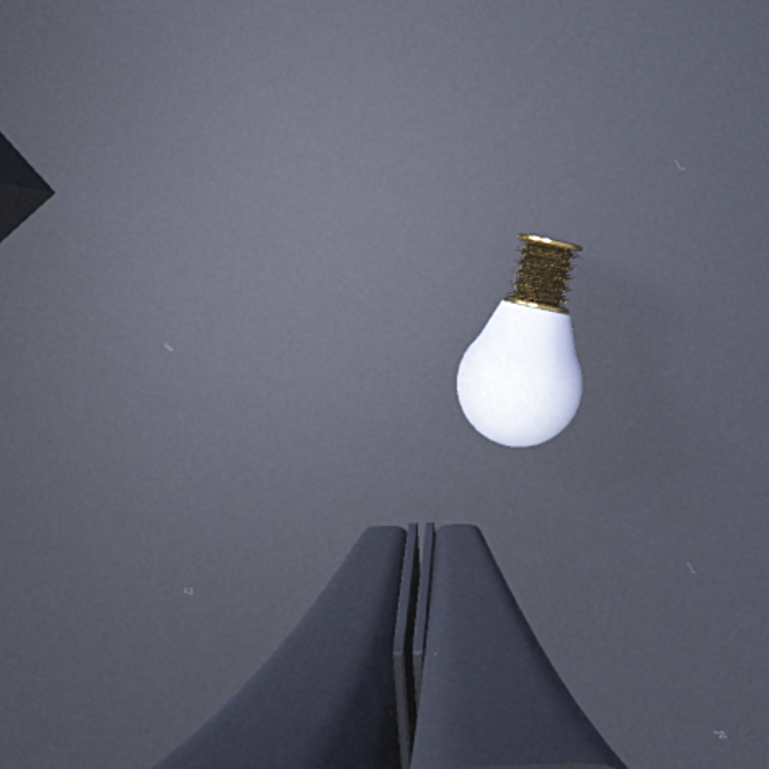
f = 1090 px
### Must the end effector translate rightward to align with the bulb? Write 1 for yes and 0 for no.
1

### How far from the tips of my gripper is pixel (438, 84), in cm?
around 13 cm

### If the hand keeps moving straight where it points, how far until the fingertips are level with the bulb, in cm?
around 8 cm

